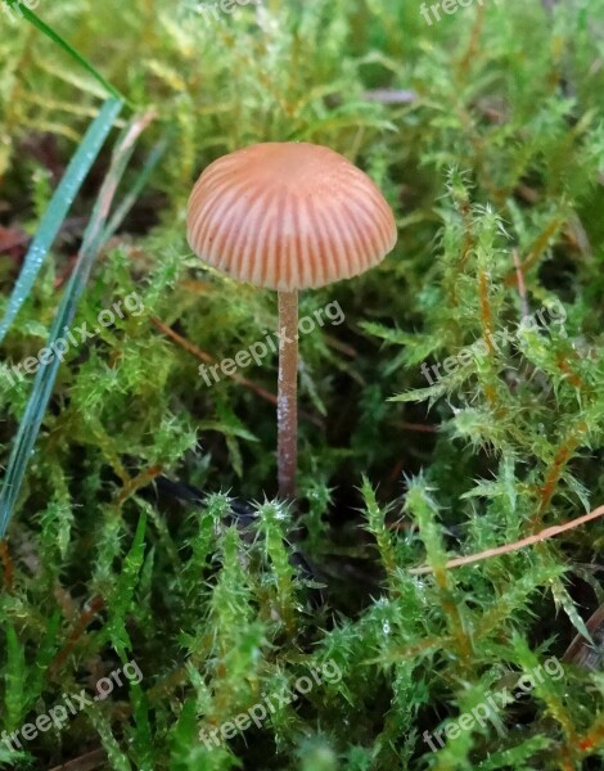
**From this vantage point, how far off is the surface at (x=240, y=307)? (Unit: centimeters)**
10.6

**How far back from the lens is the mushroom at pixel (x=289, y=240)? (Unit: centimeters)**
8.3

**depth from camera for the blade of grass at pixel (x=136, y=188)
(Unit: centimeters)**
11.4

